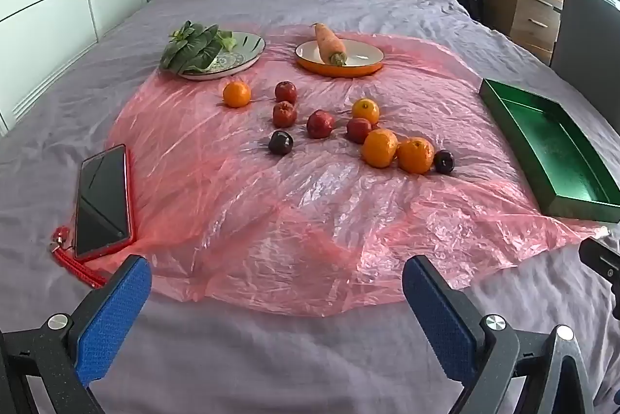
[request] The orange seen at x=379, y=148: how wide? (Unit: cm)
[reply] 3.8 cm
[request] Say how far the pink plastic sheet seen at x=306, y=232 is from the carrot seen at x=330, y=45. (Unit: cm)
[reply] 36.8 cm
